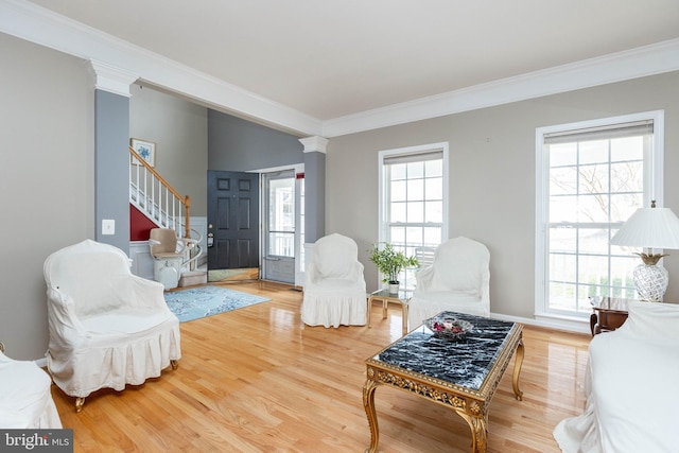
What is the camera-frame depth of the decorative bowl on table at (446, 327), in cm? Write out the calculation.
Edges: (424, 323), (472, 331)
Actual size across the line of sight ≈ 29.2 cm
Apparent size = sqrt((472 - 424)^2 + (331 - 323)^2) = 49 px
Focal length ≈ 330 px
Depth = focal length * actual size / apparent size = 330 * 29.2 / 49 = 196.7 cm
